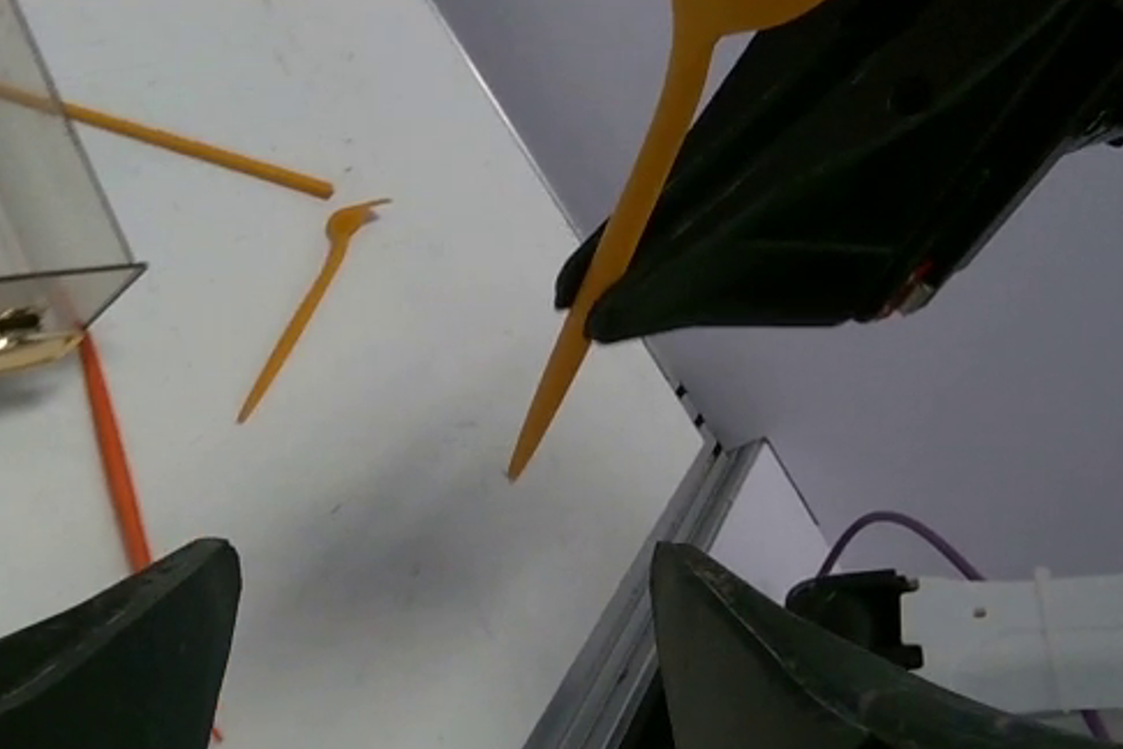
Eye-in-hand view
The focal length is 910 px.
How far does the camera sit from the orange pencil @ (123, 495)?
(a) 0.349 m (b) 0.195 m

(a) 0.349 m

